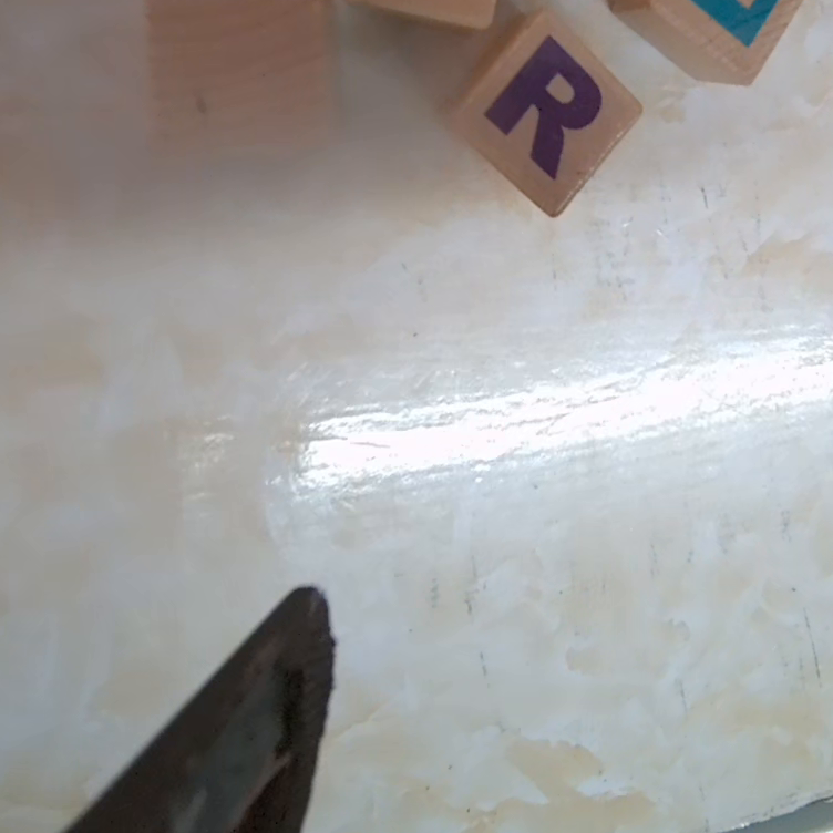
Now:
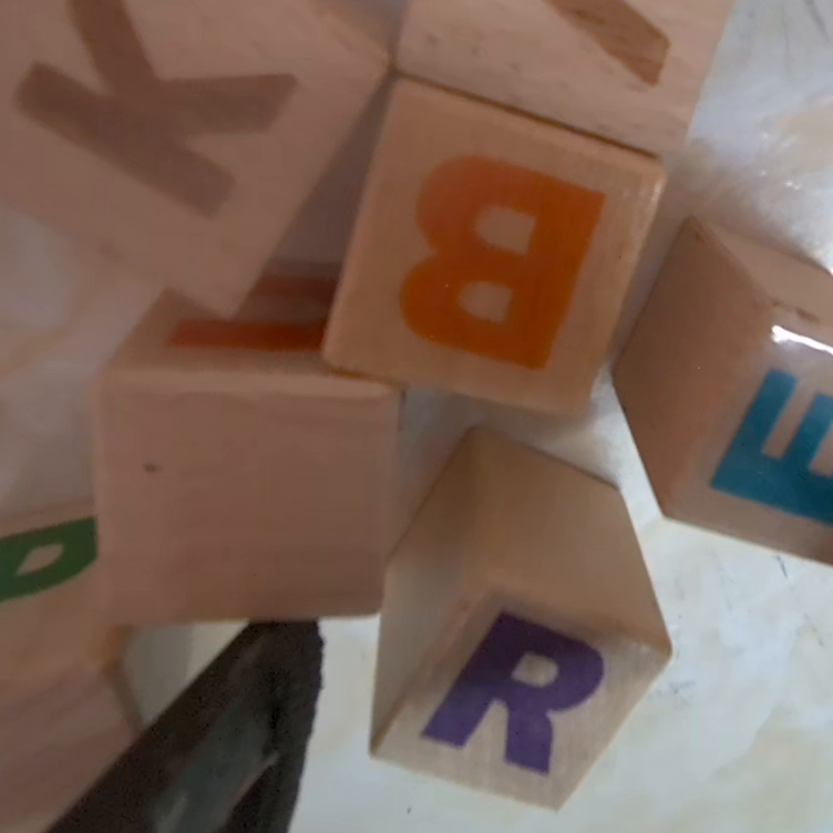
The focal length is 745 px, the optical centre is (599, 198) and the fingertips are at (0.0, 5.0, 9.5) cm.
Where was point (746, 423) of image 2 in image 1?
out of view
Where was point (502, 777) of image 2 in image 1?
[526, 171]
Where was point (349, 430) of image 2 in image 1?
out of view
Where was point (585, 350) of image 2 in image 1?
out of view
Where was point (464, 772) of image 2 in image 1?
[503, 158]
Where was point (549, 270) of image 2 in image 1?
out of view
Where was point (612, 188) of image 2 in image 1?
out of view
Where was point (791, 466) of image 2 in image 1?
out of view
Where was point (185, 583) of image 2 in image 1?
out of view
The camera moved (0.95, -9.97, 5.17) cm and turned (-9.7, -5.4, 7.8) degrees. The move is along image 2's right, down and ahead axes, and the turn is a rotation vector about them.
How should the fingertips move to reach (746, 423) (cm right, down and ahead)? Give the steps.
Match in image 1: out of view, so can't triangulate
Estimated depth ≈ 8.8 cm
Right of the camera ≈ 1.7 cm
Down from the camera ≈ 2.5 cm
Offset = (right, down, depth) - fingertips = (1.7, 2.5, 8.8) - (0.0, 5.0, 9.5) = (1.7, -2.5, -0.7) cm
Would closing now pinch that exact spot? no
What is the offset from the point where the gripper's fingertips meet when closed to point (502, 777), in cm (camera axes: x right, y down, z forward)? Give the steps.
Match in image 1: (526, 171)
Lens distortion: small
With the camera's turn undone = (526, 171) rotated by (9.7, 5.4, -7.8) degrees = (584, 49)
Disparity in y = 49 - 777 = -728 px
Pixels from centre = 49 - 198 = -149 px
Depth = (focal length * move down - pixels from centre * move ahead) / disparity = (745 * (-9.97) - (-149) * 5.17) / (-728) = (-7427.65 - (-770.33)) / (-728) = -6657.32 / (-728) = 9.1 cm
Right of the camera ≈ -1.2 cm
Down from the camera ≈ 6.7 cm
Offset = (right, down, depth) - fingertips = (-1.2, 6.7, 9.1) - (0.0, 5.0, 9.5) = (-1.2, 1.7, -0.4) cm
Would closing now pinch that exact spot? maybe
